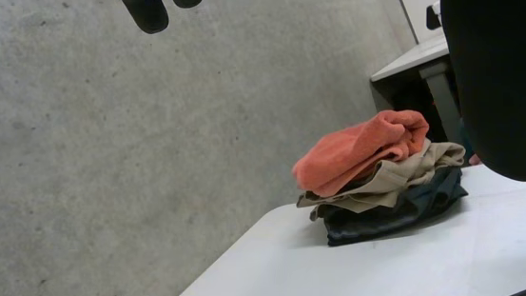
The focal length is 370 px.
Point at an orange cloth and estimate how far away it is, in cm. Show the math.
Position in the image: (346, 154)
Edge pixels: (298, 181), (423, 118)
Span in pixels = √((423 − 298)² + (181 − 118)²) = 140 px
Actual span ≈ 24.0 cm
Distance from the camera = focal length × actual span / span in pixels = 370 × 24.0 / 140 = 63.4 cm
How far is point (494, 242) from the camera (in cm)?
46.9
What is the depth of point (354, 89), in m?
1.632
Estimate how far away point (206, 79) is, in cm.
94.7
